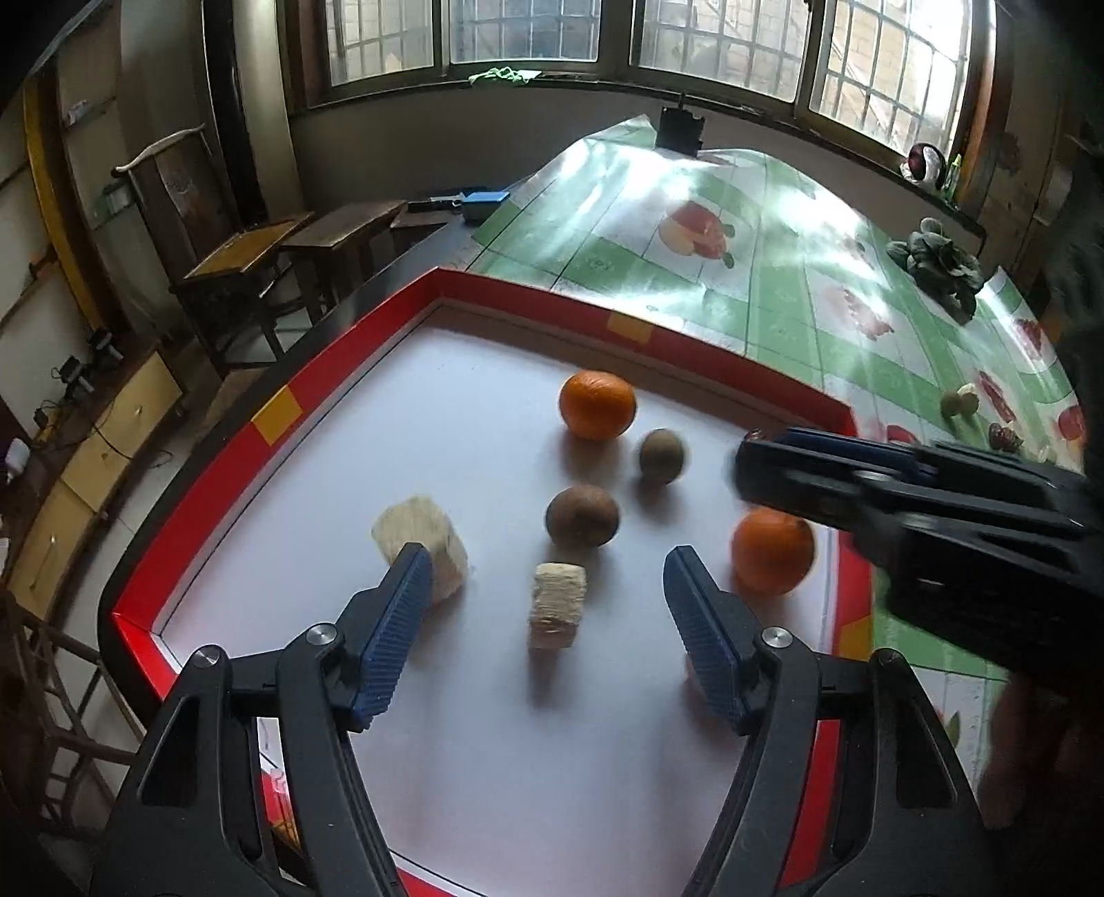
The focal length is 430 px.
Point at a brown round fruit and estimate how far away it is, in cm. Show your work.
Location: (580, 518)
Endpoints: (545, 516), (619, 516)
Size in pixels = 619 - 545 = 74 px
Physical size ≈ 2.6 cm
Distance from the camera = focal length * physical size / size in pixels = 430 * 2.6 / 74 = 15.1 cm
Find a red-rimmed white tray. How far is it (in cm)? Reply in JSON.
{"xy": [511, 771], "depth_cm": 10.8}
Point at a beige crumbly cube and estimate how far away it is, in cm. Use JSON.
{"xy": [412, 521], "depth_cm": 13.2}
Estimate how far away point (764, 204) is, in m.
0.388
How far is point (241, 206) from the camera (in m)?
1.141
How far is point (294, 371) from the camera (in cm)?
22.9
